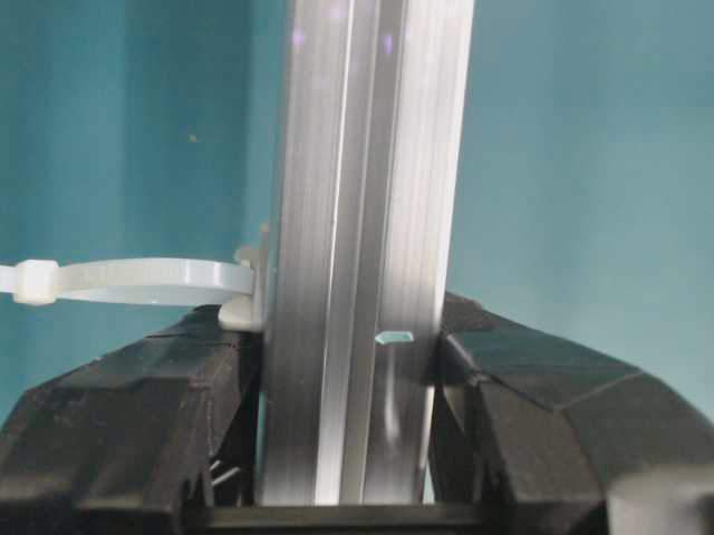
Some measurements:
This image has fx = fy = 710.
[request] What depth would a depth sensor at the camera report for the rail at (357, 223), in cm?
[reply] 11.0 cm.
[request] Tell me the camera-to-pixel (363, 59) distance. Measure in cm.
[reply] 10.7 cm.
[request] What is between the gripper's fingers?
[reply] a silver metal bar
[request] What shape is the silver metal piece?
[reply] It is a long, straight bar with a groove running along its length.
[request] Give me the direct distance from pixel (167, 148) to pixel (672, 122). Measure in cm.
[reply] 21.1 cm.
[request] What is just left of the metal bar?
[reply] a white plastic zip tie
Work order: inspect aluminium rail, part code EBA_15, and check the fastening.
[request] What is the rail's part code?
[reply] The rail's part code is EBA_15.
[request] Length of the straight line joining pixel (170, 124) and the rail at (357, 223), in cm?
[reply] 20.7 cm.
